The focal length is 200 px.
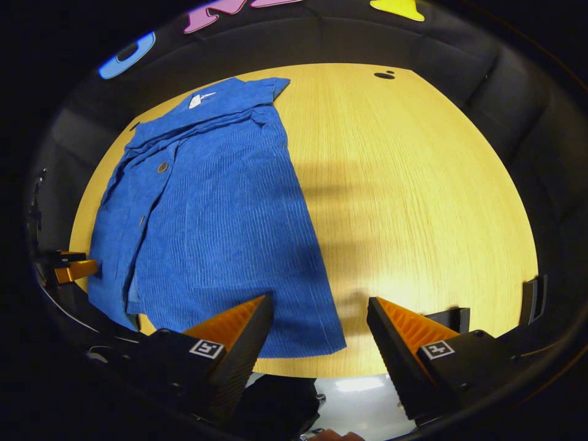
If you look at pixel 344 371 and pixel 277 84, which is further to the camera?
pixel 277 84

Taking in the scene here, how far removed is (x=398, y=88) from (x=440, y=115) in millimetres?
131

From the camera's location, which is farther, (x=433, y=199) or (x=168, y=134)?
(x=168, y=134)

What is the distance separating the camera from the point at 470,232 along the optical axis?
15.0 centimetres

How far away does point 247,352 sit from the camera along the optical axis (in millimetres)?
86

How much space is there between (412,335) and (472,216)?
7.14 inches

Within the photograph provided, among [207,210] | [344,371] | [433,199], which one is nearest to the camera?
[344,371]

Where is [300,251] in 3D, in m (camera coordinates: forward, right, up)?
(0.175, 0.006, -0.032)

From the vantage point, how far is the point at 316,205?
196 mm

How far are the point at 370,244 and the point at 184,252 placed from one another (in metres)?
0.193

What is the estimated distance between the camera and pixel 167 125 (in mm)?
312

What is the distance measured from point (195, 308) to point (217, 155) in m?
0.220

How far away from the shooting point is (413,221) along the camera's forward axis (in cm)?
16.9

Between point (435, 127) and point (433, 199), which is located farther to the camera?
point (435, 127)

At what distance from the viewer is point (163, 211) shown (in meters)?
0.217

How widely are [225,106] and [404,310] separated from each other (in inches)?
17.43

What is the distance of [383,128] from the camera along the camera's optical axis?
232 mm

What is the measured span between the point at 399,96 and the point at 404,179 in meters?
0.261

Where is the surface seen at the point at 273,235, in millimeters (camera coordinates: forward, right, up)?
(185, -20, -16)

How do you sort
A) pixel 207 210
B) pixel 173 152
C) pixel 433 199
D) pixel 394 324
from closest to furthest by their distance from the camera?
pixel 394 324 < pixel 433 199 < pixel 207 210 < pixel 173 152

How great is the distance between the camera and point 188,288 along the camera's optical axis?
0.570 ft

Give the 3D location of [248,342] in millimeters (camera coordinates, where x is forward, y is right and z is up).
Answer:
(93, -29, -80)

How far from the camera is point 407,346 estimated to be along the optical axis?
6.5cm
